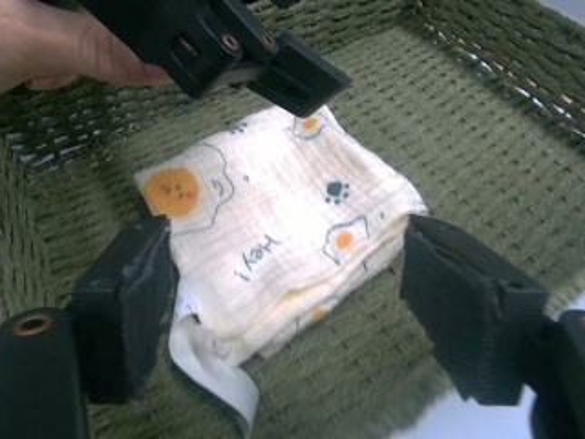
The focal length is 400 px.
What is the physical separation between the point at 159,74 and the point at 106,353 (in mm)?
123

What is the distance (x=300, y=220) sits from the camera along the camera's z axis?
0.238 metres

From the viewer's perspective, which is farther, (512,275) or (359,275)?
(359,275)

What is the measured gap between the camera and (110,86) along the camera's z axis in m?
0.260

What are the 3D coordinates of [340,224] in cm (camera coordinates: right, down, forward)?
(2.7, 0.3, 23.0)

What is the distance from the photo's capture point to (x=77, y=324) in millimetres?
66

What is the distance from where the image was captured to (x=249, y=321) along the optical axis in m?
0.204

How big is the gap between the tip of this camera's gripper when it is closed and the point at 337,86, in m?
0.074

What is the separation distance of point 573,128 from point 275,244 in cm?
24.2

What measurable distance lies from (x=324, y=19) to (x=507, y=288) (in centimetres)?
30.9

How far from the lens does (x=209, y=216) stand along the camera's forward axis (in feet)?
0.763

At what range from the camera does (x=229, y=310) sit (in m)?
0.206

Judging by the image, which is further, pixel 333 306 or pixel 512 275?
pixel 333 306

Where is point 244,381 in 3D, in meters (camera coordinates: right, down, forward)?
(-0.025, 0.083, 0.202)

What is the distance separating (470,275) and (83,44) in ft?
0.507

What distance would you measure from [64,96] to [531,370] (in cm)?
27.9

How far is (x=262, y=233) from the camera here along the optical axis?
0.231 metres

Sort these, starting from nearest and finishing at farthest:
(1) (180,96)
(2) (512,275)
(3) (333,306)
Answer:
(2) (512,275) < (3) (333,306) < (1) (180,96)

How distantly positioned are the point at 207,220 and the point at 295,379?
0.330 ft

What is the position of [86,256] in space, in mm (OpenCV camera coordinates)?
(-130, 24, 238)

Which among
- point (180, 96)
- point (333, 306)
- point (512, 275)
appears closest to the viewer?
point (512, 275)

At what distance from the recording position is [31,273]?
0.665 ft

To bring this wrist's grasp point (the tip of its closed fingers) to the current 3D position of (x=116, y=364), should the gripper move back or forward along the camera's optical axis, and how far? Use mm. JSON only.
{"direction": "back", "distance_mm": 45}

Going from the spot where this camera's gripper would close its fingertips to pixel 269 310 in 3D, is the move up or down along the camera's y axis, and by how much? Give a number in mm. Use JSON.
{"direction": "down", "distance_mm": 39}

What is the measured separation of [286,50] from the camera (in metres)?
0.139

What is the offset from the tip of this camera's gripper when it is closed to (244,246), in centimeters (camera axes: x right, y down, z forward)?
(-2.6, 0.7, 11.4)
